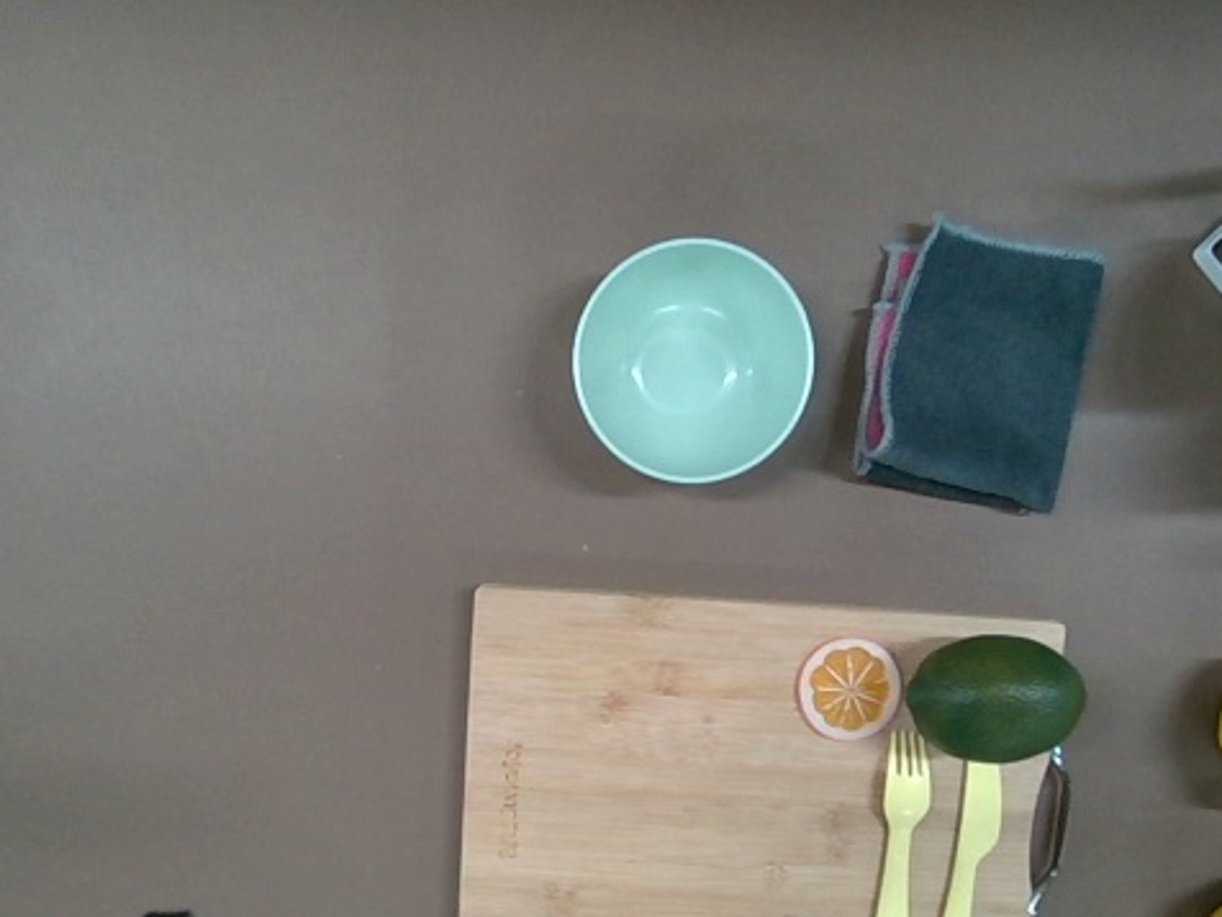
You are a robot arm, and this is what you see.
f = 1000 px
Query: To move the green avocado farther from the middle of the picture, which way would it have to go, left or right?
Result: Right.
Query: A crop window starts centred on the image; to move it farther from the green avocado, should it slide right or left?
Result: Left.
